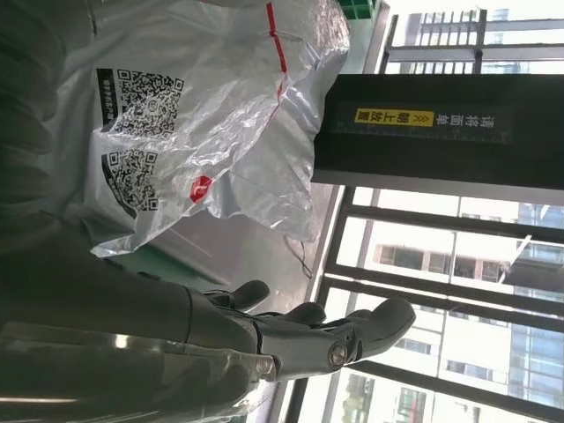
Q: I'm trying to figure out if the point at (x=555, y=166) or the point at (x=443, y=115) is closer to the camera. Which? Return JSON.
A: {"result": "point at (x=555, y=166)"}
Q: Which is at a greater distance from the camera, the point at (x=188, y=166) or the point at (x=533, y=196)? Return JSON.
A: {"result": "point at (x=533, y=196)"}
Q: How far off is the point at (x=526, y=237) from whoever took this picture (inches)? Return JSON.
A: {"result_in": 108.9}
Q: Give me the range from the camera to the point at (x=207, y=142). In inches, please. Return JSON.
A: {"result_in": 8.6}
